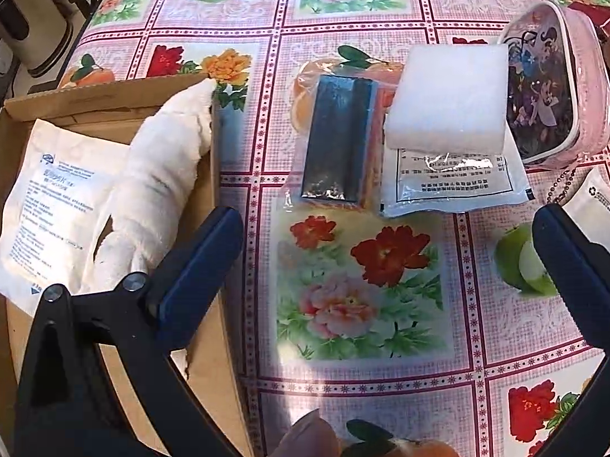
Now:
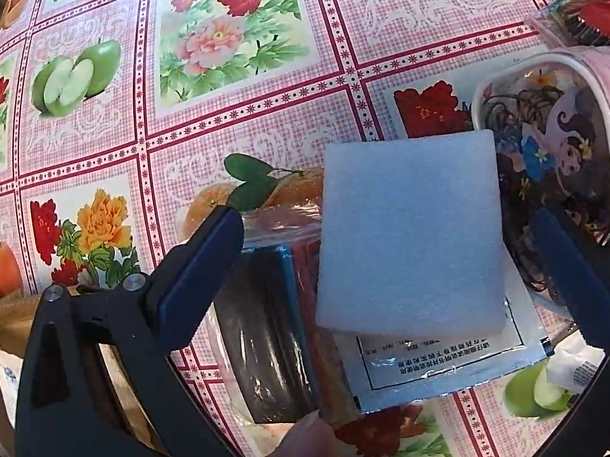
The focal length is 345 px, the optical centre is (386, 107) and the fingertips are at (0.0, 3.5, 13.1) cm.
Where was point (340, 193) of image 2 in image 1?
[416, 60]
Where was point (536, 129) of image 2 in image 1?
[529, 45]
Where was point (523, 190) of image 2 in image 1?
[521, 84]
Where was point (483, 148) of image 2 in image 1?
[501, 52]
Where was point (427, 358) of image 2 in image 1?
[443, 185]
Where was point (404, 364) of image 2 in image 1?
[426, 185]
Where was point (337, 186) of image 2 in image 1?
[415, 57]
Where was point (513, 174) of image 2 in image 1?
[516, 76]
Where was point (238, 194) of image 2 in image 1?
[343, 65]
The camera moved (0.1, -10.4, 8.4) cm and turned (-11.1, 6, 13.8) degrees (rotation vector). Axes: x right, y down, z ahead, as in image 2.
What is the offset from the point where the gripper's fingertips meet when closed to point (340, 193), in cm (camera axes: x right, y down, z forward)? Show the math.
In image 1: (416, 60)
Lens distortion: small
Without the rotation = (416, 60) rotated by (11.1, -6, -13.8) degrees = (360, -12)
Shift in y = -12 - 193 = -205 px
Pixels from centre = -12 - 107 = -119 px
Depth = (focal length × move down - pixels from centre × move ahead) / shift = (345 × (-10.4) - (-119) × 8.4) / (-205) = (-3588 - (-999.6)) / (-205) = -2588.4 / (-205) = 12.6 cm
Right of the camera = (x - centre x) × depth / focal length = (340 - 386) × 12.6 / 345 = -1.7 cm
Down from the camera = (y - centre y) × depth / focal length = (193 - 107) × 12.6 / 345 = 3.1 cm
From the fingertips = (right, down, depth) - fingertips = (-1.7, 3.1, 12.6) - (0.0, 3.5, 13.1) = (-1.7, -0.4, -0.5) cm
Would the fingertips close on that exact spot? yes
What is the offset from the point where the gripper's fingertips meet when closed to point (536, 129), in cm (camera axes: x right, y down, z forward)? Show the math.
In image 1: (529, 45)
Lens distortion: too large to triangulate
Estimated depth ≈ 11.3 cm
Right of the camera ≈ 5.2 cm
Down from the camera ≈ 0.7 cm
From the fingertips = (right, down, depth) - fingertips = (5.2, 0.7, 11.3) - (0.0, 3.5, 13.1) = (5.2, -2.8, -1.8) cm
Would the fingertips close on that exact spot? no
